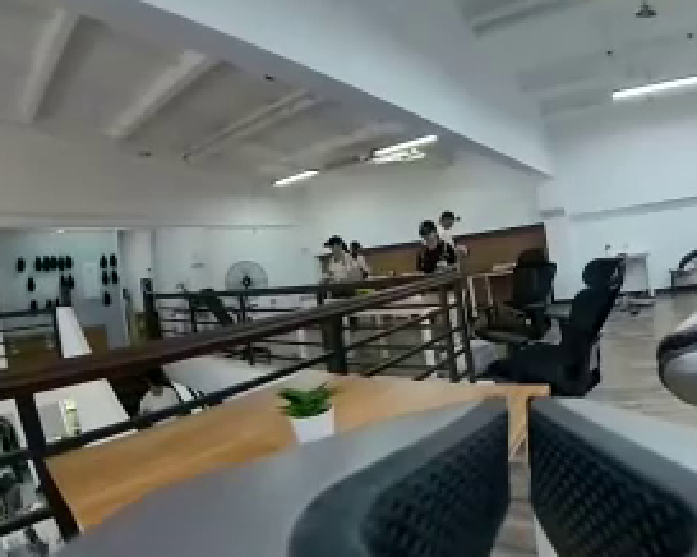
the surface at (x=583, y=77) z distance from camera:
12.7 feet.
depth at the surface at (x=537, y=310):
9.4 feet.
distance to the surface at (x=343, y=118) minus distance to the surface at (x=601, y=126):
3.9 feet.
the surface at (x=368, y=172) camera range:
22.0 feet.
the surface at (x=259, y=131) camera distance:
19.8 feet.
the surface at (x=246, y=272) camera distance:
22.6 feet.
